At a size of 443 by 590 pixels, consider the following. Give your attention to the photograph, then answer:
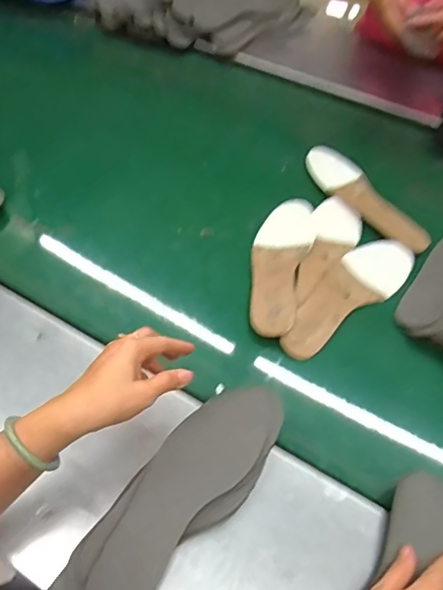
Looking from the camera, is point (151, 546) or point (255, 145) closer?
point (151, 546)

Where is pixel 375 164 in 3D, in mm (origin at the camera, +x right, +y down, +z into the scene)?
(266, -226, 937)

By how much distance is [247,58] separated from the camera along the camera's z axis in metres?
1.04

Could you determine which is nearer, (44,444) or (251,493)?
(44,444)

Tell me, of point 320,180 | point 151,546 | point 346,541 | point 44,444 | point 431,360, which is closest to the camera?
point 44,444

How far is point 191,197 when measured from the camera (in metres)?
0.80

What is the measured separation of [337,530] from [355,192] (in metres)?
0.53

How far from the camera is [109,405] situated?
39.6 centimetres

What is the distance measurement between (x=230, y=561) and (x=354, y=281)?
0.41 metres

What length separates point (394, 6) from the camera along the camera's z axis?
3.134ft

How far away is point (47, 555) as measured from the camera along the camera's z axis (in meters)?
0.51

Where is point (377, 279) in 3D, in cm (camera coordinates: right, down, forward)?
(21.3, -1.9, 72.7)

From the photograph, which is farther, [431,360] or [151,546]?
[431,360]

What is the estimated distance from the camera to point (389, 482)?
1.744ft

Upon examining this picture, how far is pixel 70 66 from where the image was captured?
1229 mm

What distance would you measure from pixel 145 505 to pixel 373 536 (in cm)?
22.6

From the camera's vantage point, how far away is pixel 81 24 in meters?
1.15

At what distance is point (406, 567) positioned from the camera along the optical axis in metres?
0.45

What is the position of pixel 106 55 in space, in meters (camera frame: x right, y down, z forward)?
(-0.265, -0.538, 1.138)

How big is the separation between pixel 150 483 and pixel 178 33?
0.94m

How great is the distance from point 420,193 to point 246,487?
66.6 cm

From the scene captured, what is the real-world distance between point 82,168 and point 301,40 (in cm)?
61.2

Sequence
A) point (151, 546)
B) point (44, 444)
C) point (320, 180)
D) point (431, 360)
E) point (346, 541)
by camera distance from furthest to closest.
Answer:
1. point (320, 180)
2. point (431, 360)
3. point (346, 541)
4. point (151, 546)
5. point (44, 444)
